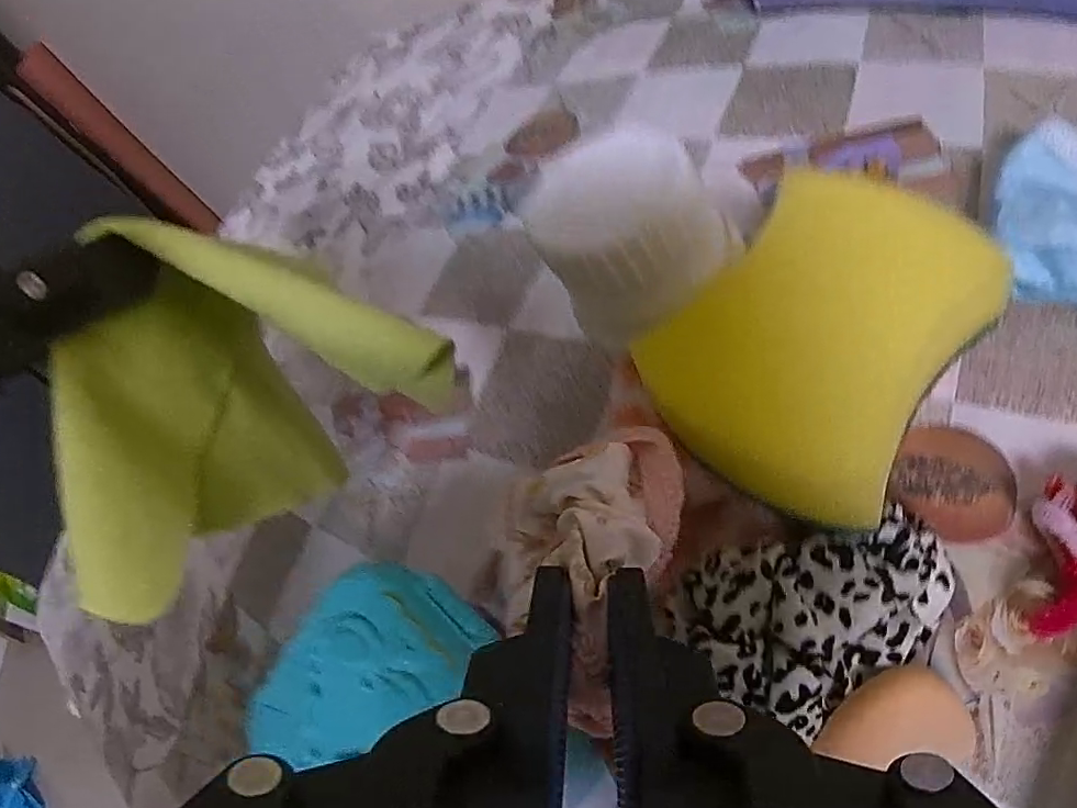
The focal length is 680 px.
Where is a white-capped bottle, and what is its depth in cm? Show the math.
Pixel: (623, 216)
Edges: (557, 278), (699, 171)
Apparent size = √((699 - 557)² + (278 - 171)²) = 178 px
Real size ≈ 4.7 cm
Distance from the camera = focal length · real size / apparent size = 680 · 4.7 / 178 = 18.0 cm
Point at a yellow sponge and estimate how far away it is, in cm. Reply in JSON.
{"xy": [808, 369], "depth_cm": 15.3}
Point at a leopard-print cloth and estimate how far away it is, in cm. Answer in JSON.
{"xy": [808, 610], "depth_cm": 15.0}
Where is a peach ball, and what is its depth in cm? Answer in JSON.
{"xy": [897, 720], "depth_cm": 14.1}
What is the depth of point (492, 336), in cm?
31.8
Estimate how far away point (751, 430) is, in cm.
15.5
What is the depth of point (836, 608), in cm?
15.1
